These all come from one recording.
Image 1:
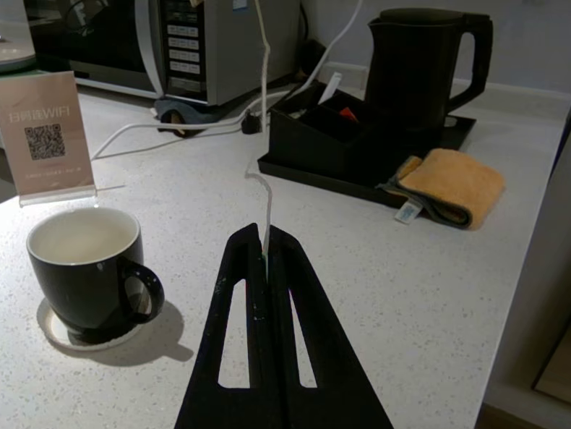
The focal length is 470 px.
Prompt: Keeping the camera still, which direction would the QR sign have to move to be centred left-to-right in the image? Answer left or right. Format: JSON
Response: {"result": "right"}

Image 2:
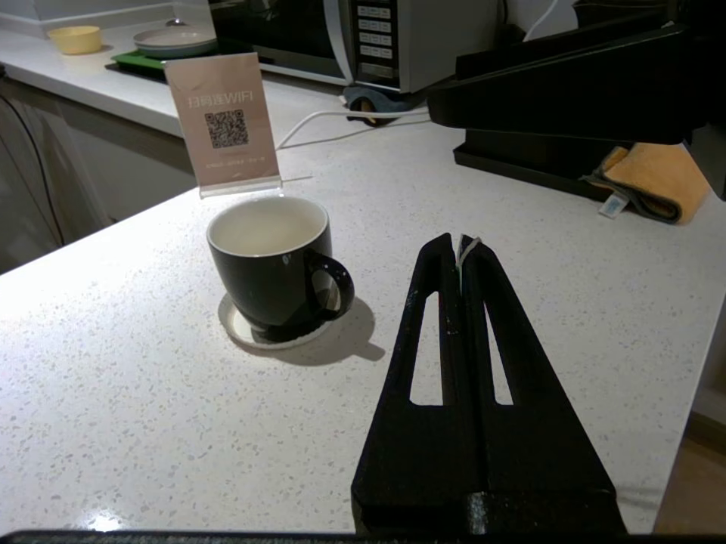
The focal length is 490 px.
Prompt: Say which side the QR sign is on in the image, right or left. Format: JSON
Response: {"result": "left"}

